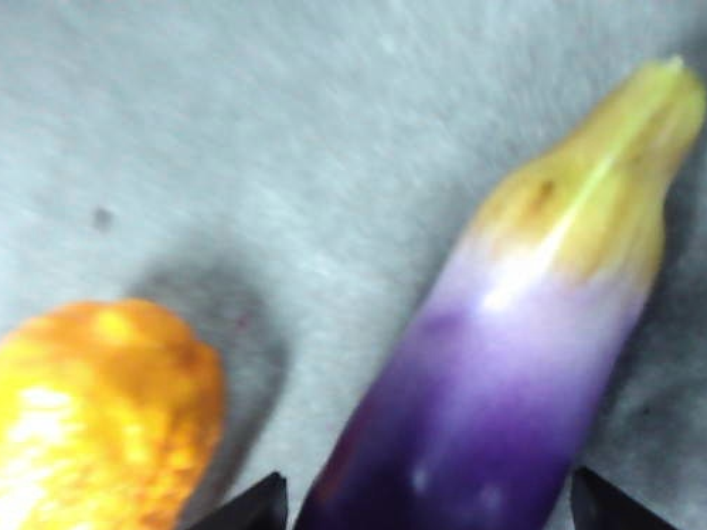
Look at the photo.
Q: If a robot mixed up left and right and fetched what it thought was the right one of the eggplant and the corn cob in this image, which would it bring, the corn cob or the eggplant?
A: The corn cob.
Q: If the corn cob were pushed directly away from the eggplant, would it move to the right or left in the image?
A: Left.
